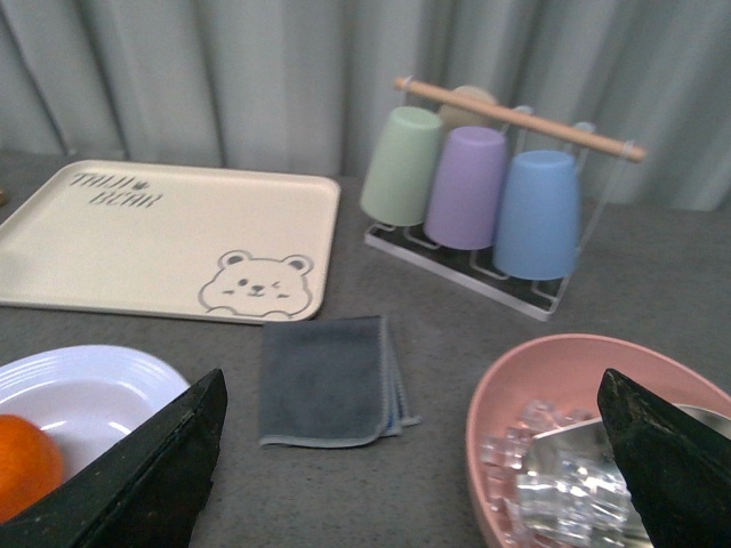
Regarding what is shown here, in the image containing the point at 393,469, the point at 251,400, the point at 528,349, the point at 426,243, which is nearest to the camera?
the point at 528,349

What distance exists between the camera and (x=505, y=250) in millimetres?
442

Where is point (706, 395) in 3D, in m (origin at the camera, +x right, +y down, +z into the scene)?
(0.233, 0.079, 0.308)

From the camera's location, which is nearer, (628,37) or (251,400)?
(251,400)

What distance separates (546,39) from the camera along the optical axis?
57.6 centimetres

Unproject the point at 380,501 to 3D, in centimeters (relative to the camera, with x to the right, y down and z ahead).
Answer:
(1.1, 16.6, 33.7)

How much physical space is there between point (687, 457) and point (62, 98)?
755 millimetres

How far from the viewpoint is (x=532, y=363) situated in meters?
0.341

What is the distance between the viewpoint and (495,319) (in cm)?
48.3

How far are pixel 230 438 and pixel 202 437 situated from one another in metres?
0.308

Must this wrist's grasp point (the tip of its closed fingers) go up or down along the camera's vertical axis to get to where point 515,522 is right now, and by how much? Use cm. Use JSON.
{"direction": "down", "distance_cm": 13.8}

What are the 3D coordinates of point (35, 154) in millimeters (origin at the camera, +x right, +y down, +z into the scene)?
(-492, -186, 671)

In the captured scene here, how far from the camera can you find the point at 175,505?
0.079 m

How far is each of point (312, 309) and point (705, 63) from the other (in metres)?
0.563

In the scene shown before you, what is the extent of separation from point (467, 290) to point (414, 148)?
0.171 m

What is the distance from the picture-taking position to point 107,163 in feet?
2.132

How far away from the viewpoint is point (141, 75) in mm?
579

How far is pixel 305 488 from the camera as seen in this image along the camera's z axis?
342mm

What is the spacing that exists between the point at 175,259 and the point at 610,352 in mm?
446

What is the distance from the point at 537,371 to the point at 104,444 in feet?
1.128

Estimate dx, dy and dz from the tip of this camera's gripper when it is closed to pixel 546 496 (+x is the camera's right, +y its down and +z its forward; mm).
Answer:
(113, 123, 203)

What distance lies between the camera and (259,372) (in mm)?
411

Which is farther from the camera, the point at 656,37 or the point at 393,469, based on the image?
the point at 656,37

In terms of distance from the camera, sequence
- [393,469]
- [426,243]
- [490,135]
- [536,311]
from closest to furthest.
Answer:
1. [393,469]
2. [490,135]
3. [536,311]
4. [426,243]

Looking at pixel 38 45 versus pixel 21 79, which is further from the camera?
pixel 21 79

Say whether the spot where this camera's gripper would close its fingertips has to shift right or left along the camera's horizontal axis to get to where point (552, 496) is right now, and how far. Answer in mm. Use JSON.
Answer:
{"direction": "right", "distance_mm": 117}

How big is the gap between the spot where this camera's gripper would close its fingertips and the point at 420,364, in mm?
340
